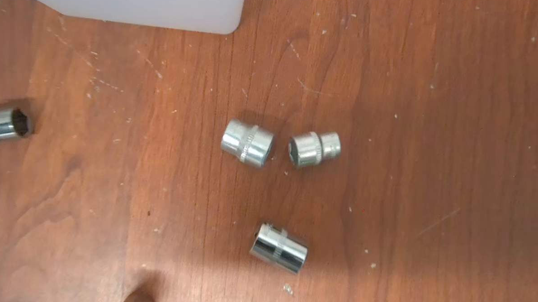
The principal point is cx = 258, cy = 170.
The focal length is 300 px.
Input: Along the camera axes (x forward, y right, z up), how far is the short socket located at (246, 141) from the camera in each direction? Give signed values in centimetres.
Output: (14.4, -0.1, 1.1)
